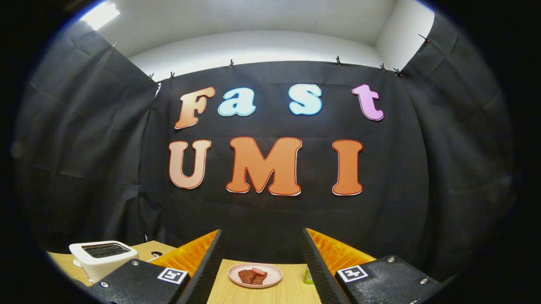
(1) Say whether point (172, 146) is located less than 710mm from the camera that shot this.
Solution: no
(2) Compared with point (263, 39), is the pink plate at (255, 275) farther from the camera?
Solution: no
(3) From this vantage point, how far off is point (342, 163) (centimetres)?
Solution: I'd estimate 82.8cm.
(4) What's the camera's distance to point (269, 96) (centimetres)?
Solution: The camera is 103.0cm from point (269, 96).
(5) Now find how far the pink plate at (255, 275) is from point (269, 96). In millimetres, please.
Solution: I get 1066mm.
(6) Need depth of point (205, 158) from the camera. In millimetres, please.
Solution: Roughly 947mm.
